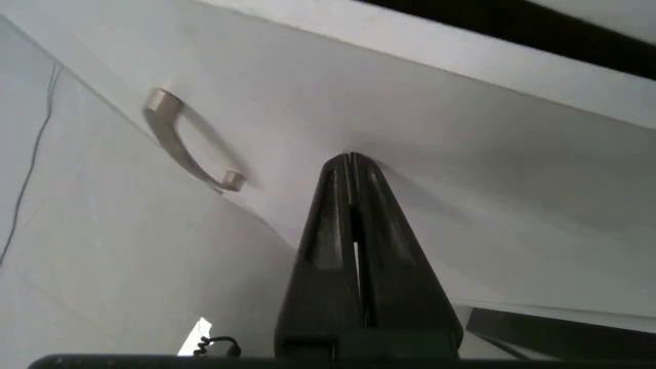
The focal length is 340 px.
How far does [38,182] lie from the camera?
104.8cm

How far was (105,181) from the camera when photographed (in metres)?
1.020

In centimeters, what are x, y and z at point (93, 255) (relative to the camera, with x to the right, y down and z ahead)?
(-67.1, 21.4, 97.3)

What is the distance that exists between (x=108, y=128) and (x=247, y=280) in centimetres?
67.3

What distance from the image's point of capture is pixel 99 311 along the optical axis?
0.939 meters

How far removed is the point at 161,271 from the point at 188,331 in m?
0.181

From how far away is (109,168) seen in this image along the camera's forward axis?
103.1cm

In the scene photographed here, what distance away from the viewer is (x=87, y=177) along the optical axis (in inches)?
40.57

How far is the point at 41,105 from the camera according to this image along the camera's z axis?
112.8 centimetres

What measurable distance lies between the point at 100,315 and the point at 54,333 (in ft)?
0.464

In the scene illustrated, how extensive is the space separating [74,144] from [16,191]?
223 millimetres

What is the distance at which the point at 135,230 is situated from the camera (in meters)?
0.970

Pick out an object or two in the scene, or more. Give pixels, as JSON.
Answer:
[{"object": "curved metal handle", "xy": [170, 139]}]

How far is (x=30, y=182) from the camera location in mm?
1052

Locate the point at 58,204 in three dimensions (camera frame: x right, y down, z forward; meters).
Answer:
(-0.811, 0.068, 1.023)
